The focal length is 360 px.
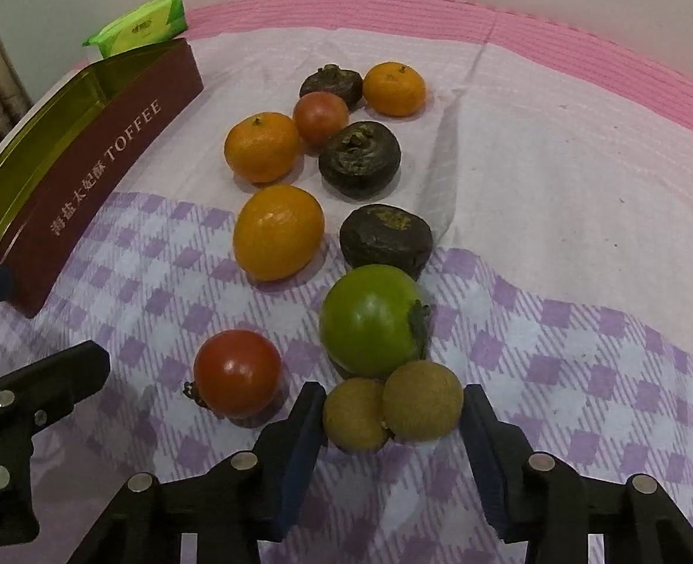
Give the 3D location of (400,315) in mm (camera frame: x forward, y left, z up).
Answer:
(108, -16, -10)

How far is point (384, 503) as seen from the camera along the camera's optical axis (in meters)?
0.10

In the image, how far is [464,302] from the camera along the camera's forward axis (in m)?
0.13

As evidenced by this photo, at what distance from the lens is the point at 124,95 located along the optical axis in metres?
0.19

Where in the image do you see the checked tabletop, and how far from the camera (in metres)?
(624,371), 0.111 metres

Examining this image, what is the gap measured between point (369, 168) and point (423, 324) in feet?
0.27

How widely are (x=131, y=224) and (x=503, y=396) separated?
8.25 inches

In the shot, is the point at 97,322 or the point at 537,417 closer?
the point at 537,417

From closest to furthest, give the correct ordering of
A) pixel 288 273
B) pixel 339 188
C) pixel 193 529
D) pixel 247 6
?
1. pixel 193 529
2. pixel 288 273
3. pixel 339 188
4. pixel 247 6

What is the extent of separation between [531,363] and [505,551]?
2.84 inches

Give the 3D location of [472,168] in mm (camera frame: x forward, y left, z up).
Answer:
(165, -60, 56)

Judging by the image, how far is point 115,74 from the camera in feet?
0.88

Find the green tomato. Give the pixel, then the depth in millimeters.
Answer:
(370, 319), 108 millimeters

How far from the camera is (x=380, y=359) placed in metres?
0.11

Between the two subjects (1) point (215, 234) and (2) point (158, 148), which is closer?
(1) point (215, 234)

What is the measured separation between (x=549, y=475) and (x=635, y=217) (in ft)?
0.55

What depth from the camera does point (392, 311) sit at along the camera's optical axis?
0.11 m

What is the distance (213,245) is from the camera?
0.17m

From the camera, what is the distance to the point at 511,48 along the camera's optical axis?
25.5 cm
